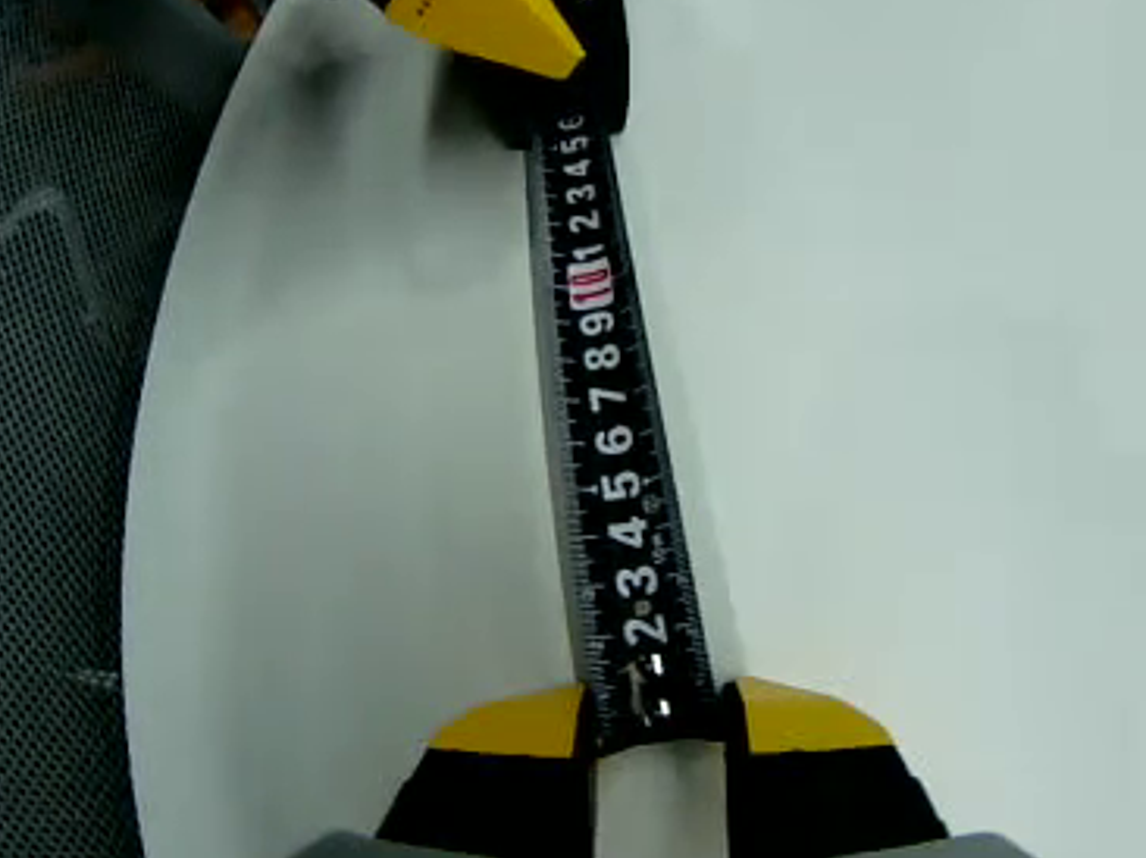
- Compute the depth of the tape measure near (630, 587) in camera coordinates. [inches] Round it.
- Roughly 5 in.
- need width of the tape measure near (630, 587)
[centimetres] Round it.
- Roughly 2 cm.
